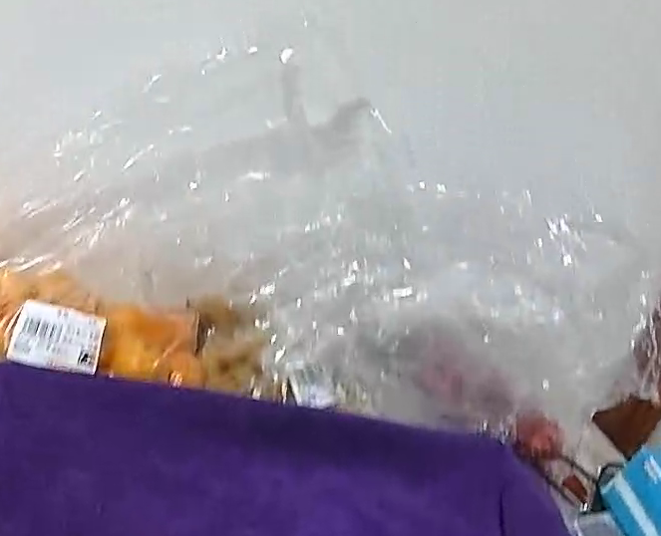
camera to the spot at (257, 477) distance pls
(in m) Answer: 0.313 meters
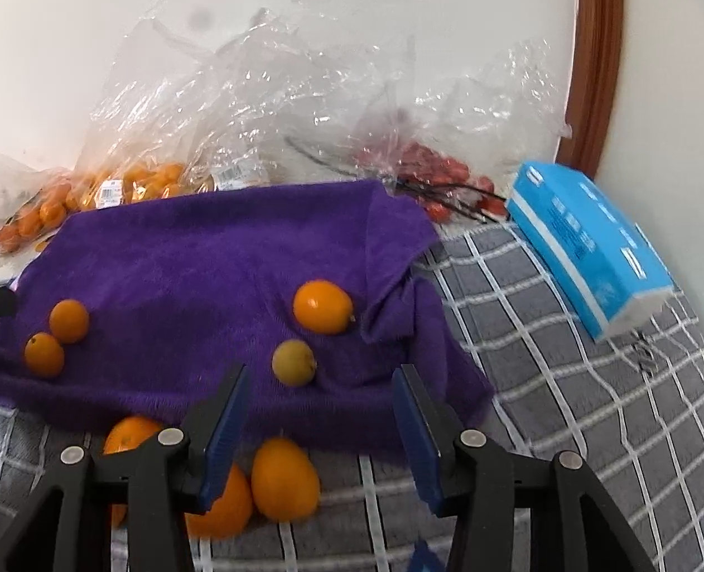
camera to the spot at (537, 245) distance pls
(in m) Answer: 0.261 meters
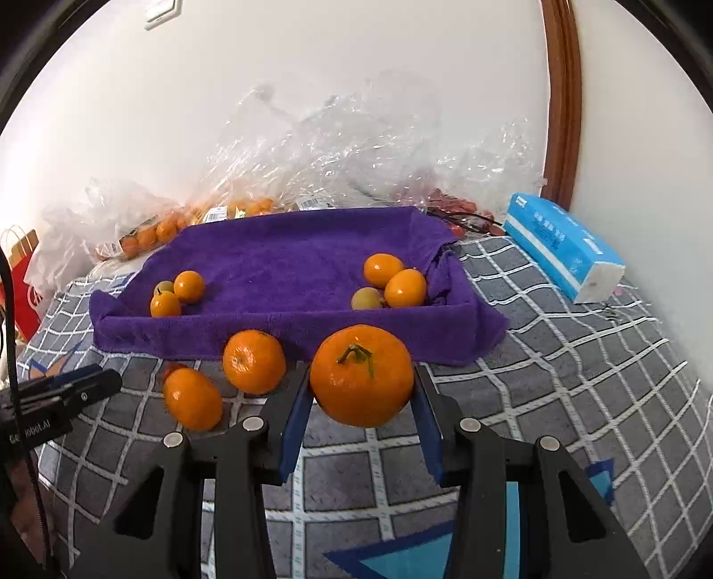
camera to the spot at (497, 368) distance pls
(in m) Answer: 0.173 meters
